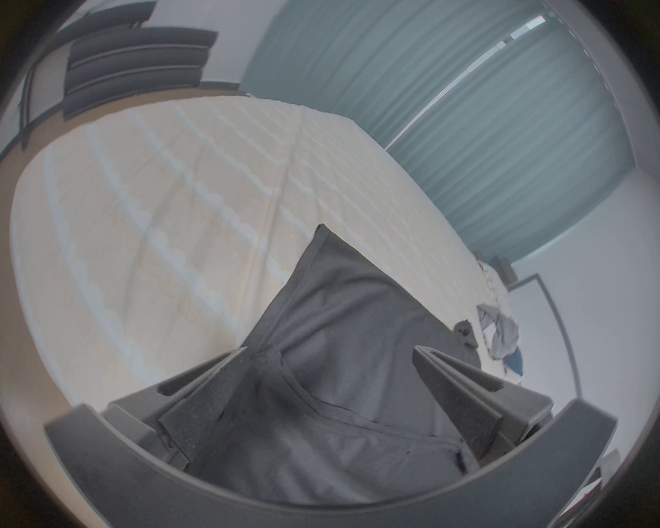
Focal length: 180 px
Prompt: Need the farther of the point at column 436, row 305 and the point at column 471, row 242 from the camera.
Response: The point at column 471, row 242

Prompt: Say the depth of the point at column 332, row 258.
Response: 0.226 m

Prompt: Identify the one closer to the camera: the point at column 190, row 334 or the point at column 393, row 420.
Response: The point at column 190, row 334

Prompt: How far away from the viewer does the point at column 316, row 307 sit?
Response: 0.182 m

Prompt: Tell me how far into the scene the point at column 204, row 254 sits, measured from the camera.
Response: 0.146 m

